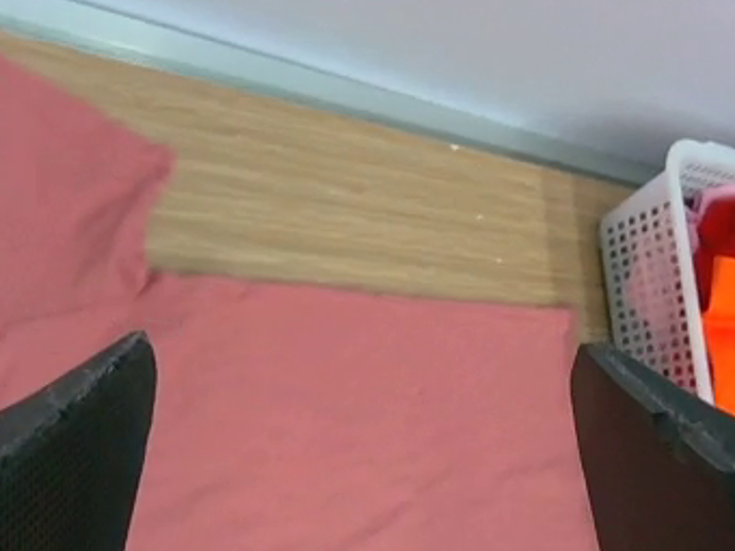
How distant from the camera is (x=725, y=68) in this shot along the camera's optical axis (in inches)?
24.33

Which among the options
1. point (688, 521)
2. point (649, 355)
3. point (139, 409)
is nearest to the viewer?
point (688, 521)

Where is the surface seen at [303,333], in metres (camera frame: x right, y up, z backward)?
(-0.039, -0.035, -0.524)

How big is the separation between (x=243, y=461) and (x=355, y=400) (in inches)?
3.44

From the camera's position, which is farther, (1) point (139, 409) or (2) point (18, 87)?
(2) point (18, 87)

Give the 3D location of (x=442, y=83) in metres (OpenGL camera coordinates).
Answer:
(0.055, 0.142, -0.623)

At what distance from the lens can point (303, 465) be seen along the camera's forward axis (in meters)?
0.505

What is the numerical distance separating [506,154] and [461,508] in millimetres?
285

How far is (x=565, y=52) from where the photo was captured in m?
0.583

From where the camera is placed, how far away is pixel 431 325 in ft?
1.931

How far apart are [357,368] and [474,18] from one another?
0.771 ft

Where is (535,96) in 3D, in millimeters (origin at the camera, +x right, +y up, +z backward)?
(130, 140, -654)

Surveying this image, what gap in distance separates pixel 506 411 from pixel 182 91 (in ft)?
1.038

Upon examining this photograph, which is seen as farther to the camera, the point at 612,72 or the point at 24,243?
the point at 612,72

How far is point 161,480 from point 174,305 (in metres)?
0.095

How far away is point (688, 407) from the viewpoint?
0.358 ft

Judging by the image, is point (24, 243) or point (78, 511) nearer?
point (78, 511)

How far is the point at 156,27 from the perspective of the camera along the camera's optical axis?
0.514 m

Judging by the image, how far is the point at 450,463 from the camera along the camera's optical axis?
1.883 feet

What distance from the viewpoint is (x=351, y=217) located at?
56.6cm

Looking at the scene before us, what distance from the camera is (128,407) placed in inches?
5.27

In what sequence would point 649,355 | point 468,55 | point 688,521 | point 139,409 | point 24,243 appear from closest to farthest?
point 688,521, point 139,409, point 24,243, point 468,55, point 649,355

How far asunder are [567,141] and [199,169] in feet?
1.208
